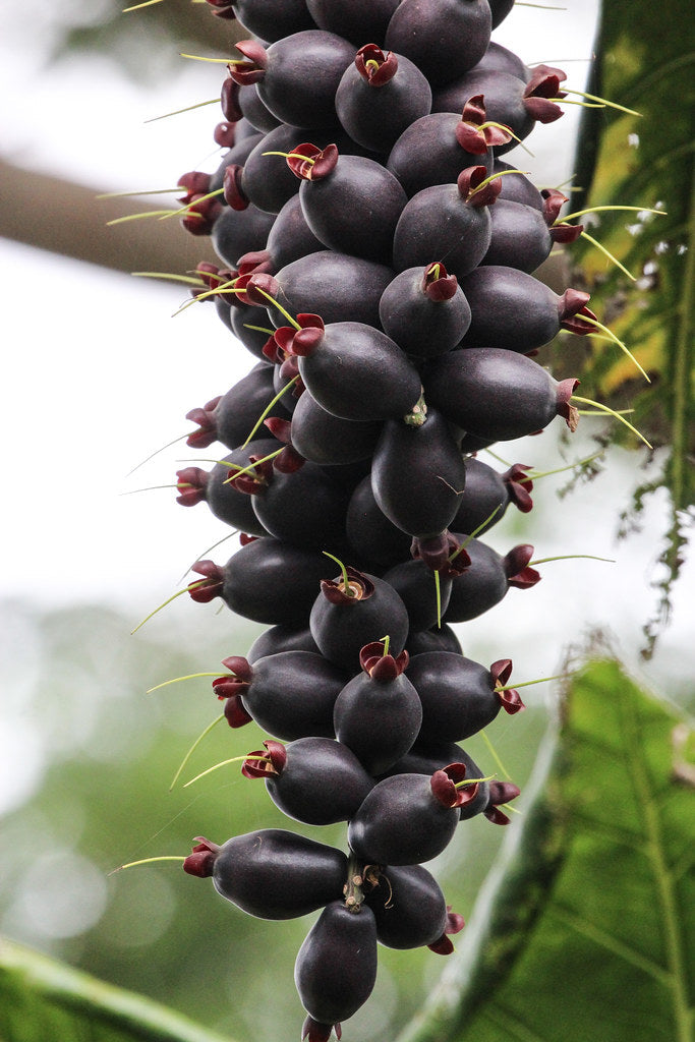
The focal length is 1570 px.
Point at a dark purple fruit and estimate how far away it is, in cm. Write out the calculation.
Position in the image: (271, 872)
Opposite edges: (183, 862), (344, 880)
Size in pixels = √((344 − 183)² + (880 − 862)²) = 162 px
Physical size ≈ 2.5 cm
Depth = focal length × physical size / size in pixels = 1570 × 2.5 / 162 = 24.2 cm
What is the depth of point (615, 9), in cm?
34.2
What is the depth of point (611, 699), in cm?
24.2
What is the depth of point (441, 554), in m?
0.249
